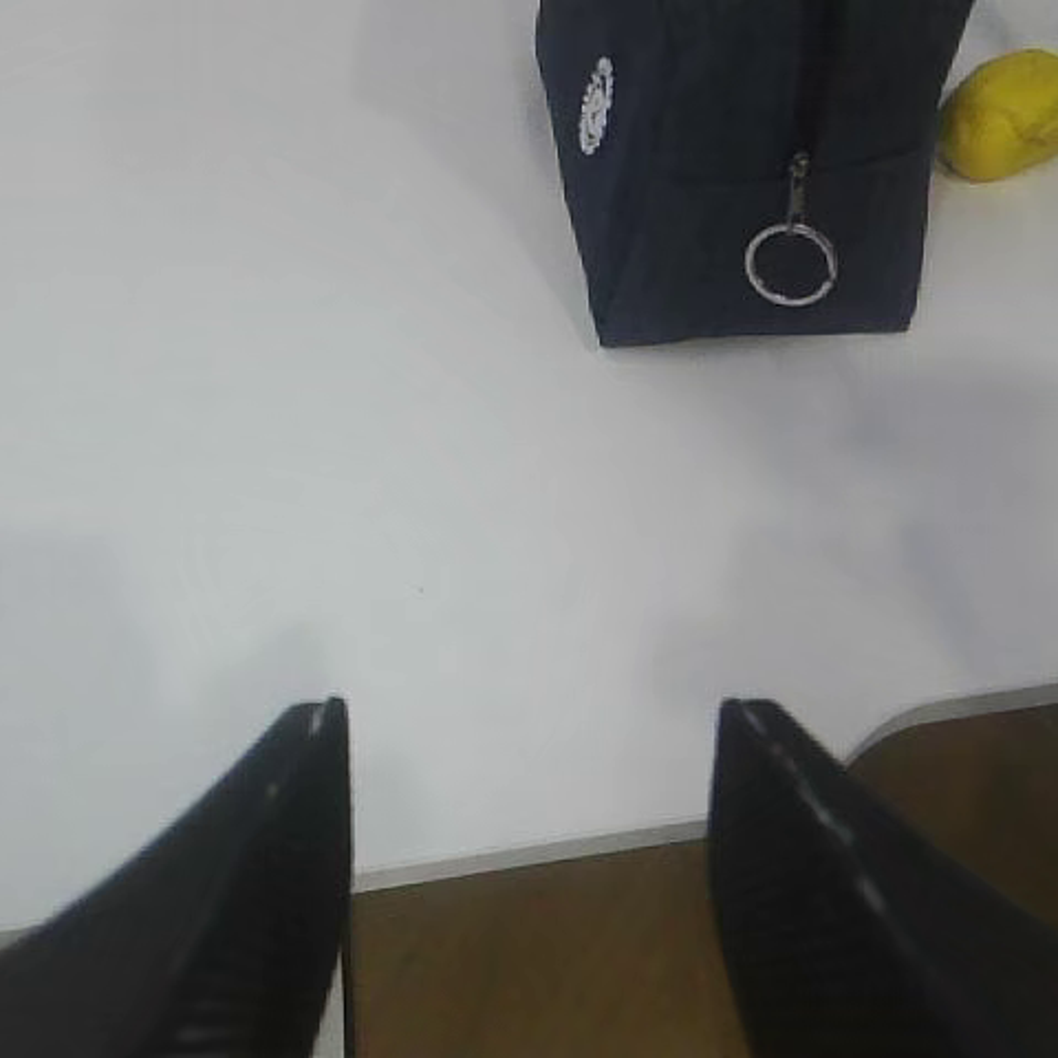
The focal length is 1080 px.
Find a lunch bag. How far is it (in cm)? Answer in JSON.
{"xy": [743, 157], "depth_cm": 31.4}
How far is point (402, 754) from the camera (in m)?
0.317
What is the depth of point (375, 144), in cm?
47.9
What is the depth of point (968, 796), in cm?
32.0
